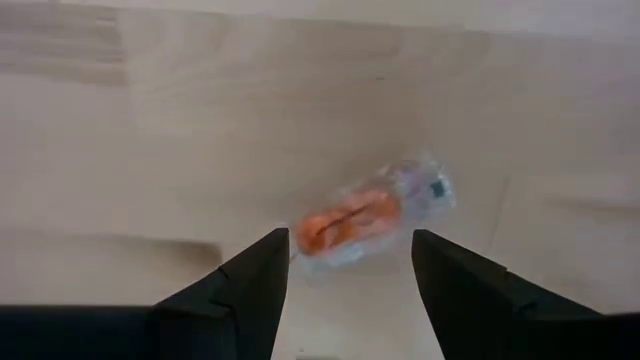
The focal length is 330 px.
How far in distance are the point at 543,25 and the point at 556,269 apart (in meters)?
0.10

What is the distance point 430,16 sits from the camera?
108mm

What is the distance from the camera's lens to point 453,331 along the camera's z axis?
0.08 metres

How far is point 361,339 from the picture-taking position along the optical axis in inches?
6.53

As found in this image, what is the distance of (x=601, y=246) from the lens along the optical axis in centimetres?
13.9

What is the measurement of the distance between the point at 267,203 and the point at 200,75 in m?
0.06

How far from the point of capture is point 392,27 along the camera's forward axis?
0.360 ft

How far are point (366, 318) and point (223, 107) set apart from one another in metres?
0.12

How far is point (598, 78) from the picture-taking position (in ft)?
0.37

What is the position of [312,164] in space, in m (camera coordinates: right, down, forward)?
(-0.003, -0.007, 0.130)

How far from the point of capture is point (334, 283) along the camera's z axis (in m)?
0.15

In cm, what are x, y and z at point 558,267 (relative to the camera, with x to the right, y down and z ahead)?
(10.7, 3.8, 14.5)

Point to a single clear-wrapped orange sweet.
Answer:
(370, 216)

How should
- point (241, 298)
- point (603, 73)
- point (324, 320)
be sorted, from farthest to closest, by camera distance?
point (324, 320) → point (603, 73) → point (241, 298)

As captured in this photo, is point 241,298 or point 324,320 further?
point 324,320

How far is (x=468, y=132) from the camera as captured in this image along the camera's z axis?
12.3 centimetres

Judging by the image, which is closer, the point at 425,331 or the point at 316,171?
the point at 316,171

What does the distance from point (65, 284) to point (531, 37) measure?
0.23 meters
